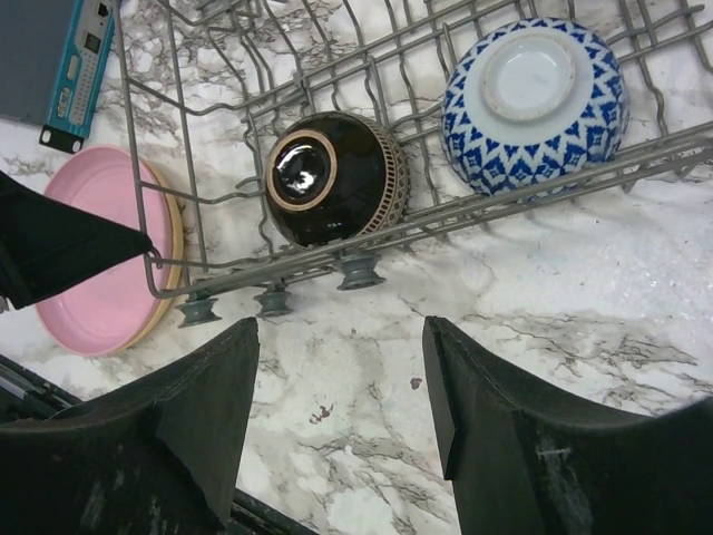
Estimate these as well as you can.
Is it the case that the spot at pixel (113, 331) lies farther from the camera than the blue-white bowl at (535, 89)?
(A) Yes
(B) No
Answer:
(A)
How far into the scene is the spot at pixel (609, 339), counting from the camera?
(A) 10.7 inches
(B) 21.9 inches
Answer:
(A)
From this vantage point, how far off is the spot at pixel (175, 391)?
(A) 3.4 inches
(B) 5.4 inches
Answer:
(A)
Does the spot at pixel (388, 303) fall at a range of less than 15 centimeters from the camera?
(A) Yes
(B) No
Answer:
(B)
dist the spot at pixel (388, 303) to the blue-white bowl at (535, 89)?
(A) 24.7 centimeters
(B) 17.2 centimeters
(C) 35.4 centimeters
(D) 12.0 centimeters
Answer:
(B)
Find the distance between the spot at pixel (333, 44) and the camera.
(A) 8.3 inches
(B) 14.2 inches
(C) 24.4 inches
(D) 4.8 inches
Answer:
(B)
